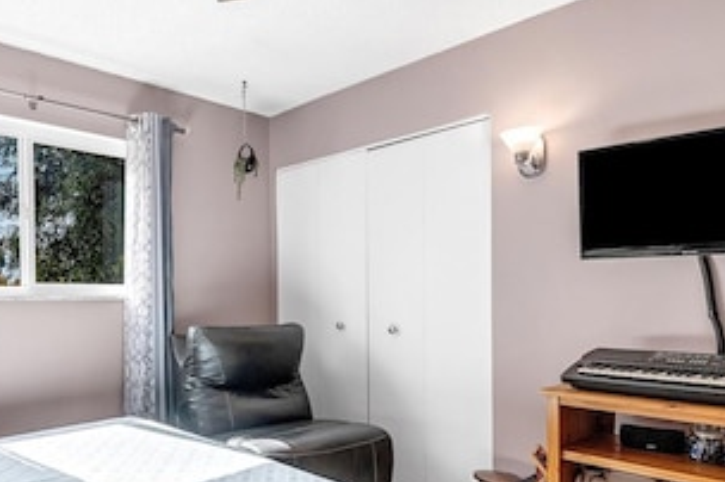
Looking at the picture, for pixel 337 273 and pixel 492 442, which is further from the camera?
pixel 337 273

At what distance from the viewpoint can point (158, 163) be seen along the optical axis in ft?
11.1

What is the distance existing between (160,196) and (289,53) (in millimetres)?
1078

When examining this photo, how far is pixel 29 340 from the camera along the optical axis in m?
2.79

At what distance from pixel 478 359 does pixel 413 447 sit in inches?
27.2

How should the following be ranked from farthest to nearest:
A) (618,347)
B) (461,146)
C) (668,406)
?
(461,146), (618,347), (668,406)

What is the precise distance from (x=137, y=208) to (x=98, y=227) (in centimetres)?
26

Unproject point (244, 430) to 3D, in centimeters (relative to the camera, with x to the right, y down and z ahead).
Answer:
(-65, 103, 300)

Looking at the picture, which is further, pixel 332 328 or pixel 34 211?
pixel 332 328

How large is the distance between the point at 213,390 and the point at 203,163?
1554 millimetres

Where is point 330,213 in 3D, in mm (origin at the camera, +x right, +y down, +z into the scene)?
(-257, -161, 3969)

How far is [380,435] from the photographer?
3.10 m

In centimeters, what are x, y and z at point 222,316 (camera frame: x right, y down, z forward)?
(-97, 52, 385)

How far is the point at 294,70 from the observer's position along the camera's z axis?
360 centimetres

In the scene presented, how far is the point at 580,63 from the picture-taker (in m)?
3.10

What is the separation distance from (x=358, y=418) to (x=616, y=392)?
1809 mm

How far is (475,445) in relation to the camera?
3.26 meters

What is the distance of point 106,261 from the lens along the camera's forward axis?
3268 millimetres

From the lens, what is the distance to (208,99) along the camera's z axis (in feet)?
12.9

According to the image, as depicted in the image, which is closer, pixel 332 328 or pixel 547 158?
pixel 547 158

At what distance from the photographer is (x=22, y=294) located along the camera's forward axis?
9.18 feet

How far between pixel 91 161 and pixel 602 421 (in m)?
2.95

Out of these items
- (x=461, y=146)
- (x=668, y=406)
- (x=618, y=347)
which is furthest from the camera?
(x=461, y=146)
